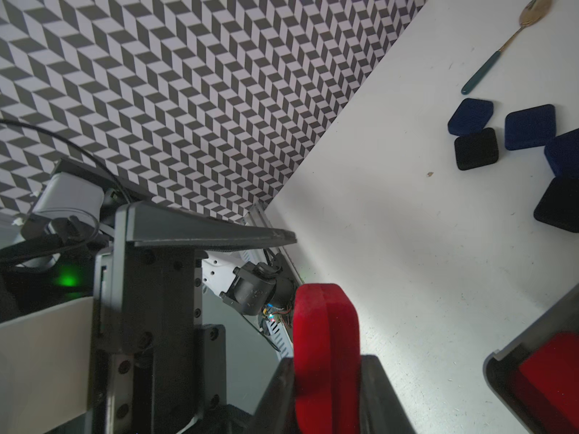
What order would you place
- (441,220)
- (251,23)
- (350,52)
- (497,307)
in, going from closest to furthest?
(497,307) < (441,220) < (251,23) < (350,52)

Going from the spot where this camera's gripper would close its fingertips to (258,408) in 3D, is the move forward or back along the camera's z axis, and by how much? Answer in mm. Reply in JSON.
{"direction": "back", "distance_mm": 25}

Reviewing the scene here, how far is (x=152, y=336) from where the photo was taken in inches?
5.46

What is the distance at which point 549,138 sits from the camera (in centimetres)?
30.5

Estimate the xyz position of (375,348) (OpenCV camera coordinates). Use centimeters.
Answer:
(14.1, 19.9, 37.2)

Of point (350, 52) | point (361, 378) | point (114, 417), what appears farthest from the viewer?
point (350, 52)

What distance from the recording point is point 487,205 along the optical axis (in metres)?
0.337

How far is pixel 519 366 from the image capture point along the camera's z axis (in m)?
0.153

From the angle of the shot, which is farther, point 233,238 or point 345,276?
point 345,276

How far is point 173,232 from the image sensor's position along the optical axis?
13.3 centimetres

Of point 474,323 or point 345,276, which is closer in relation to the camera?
point 474,323

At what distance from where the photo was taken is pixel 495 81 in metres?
0.394

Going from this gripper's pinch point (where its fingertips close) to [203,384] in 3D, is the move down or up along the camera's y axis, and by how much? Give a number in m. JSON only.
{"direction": "down", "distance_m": 0.046}

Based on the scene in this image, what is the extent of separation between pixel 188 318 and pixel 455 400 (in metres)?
0.346

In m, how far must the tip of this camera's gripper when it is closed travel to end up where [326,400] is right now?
0.015

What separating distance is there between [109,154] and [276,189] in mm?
379

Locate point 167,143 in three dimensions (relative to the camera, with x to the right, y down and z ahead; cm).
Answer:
(-25.7, -14.5, 55.7)

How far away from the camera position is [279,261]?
1.858 ft

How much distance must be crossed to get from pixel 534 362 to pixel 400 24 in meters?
0.686

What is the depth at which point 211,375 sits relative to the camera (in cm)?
16.2

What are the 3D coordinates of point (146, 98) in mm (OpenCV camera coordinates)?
(-268, -208, 501)

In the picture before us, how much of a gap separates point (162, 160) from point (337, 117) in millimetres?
428

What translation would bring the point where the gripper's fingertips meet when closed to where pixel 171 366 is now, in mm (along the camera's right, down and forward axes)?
(-84, 28, 57)

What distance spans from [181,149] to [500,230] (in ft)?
2.019

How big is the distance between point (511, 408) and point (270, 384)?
172mm

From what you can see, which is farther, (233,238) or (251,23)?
(251,23)

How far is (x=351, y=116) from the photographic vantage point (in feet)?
1.966
